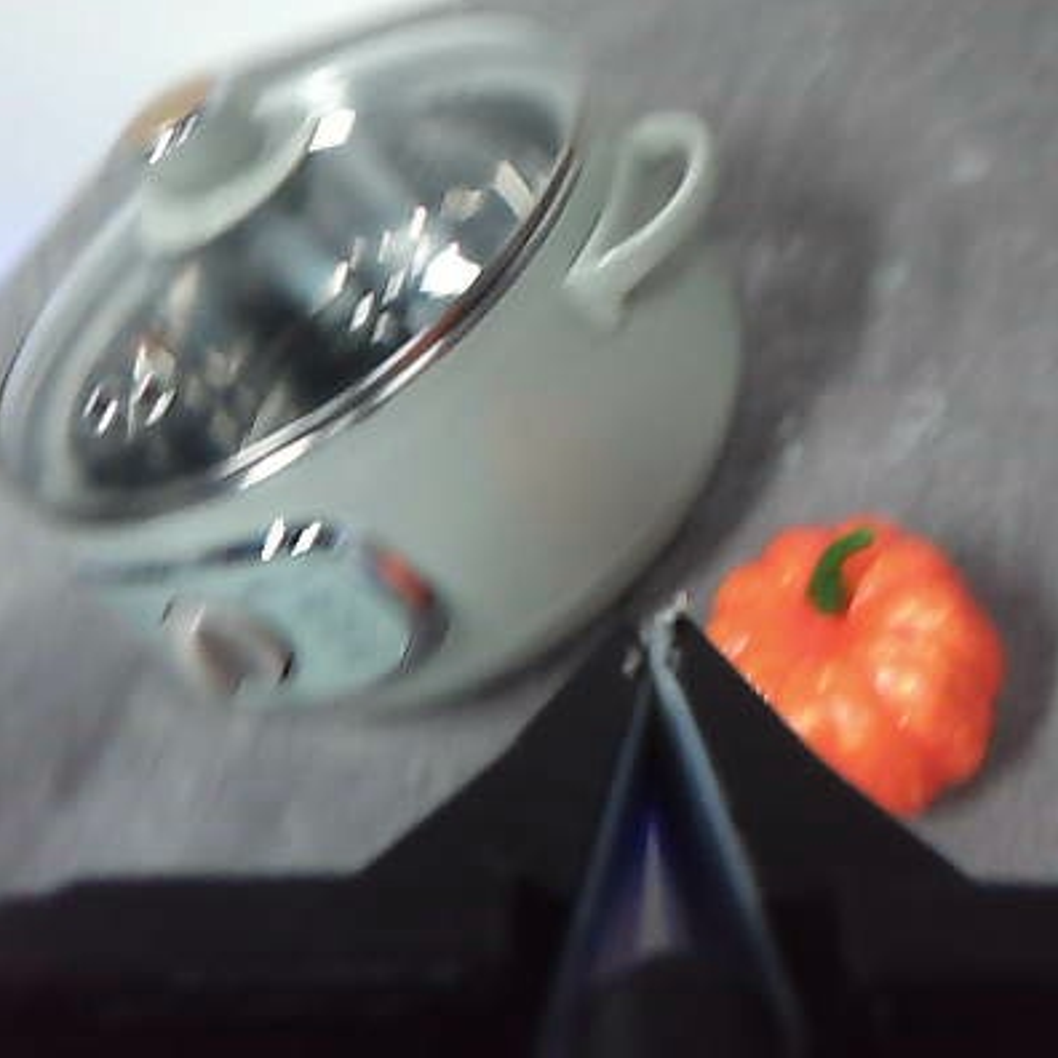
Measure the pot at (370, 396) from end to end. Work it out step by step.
Physical size ~ 23.7 cm
Edge pixels: (204, 684), (556, 45)
Apparent size = sqrt((556 - 204)**2 + (684 - 45)**2) = 730 px
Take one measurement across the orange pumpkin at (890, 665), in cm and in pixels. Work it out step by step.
Physical size ~ 7.9 cm
Edge pixels: (775, 541), (978, 760)
Apparent size = sqrt((978 - 775)**2 + (760 - 541)**2) = 299 px
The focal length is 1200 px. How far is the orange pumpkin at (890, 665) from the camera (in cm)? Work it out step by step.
Depth = focal length * physical size / apparent size = 1200 * 7.9 / 299 = 31.7 cm
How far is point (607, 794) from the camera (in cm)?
8.9
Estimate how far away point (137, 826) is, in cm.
46.0
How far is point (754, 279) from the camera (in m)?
0.51
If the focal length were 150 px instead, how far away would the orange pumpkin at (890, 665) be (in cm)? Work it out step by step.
Depth = focal length * physical size / apparent size = 150 * 7.9 / 299 = 4.0 cm
